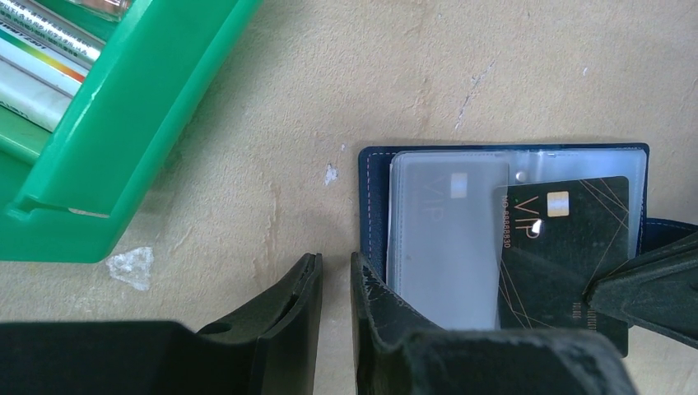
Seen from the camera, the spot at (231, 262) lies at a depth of 14.4 centimetres.
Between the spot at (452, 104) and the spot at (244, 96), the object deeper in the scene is the spot at (452, 104).
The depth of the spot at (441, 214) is 15.6 centimetres.
